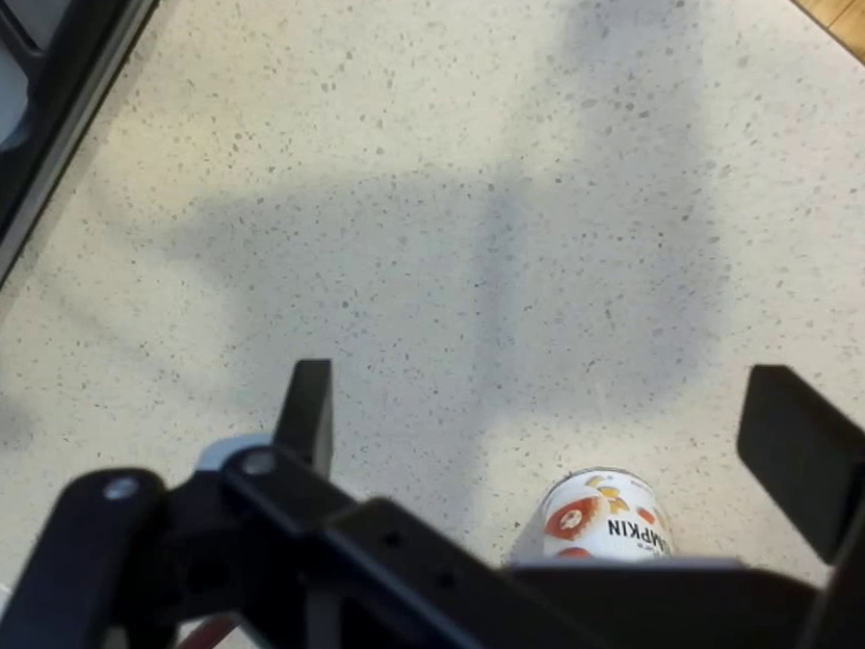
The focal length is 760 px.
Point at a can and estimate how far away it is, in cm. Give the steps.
Position in the image: (601, 515)
Edge pixels: (540, 514), (662, 514)
Size in pixels = 662 − 540 = 122 px
True size ≈ 6.9 cm
Depth = focal length × true size ÷ size in pixels = 760 × 6.9 ÷ 122 = 43.0 cm
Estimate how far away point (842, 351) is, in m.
0.41
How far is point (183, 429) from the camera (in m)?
0.50
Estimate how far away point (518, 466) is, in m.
0.47
